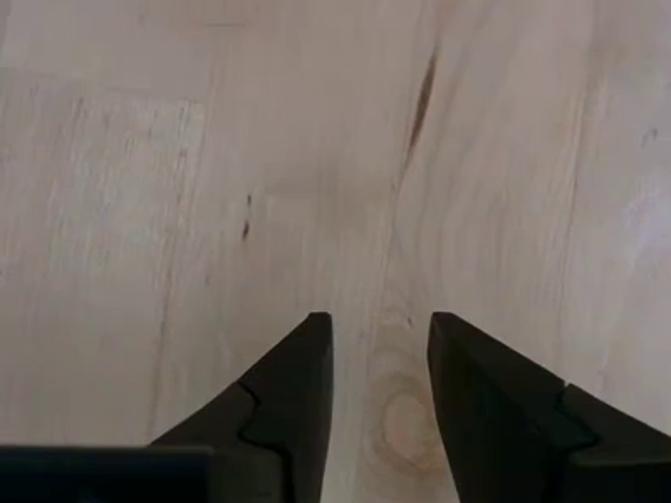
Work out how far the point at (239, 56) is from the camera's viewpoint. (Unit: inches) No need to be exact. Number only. 5
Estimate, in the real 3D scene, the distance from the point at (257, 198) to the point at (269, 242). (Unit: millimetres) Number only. 10
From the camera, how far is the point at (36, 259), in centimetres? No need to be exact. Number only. 12
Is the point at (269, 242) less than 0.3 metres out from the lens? yes
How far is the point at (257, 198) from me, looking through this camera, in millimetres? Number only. 126
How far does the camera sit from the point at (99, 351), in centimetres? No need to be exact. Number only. 12
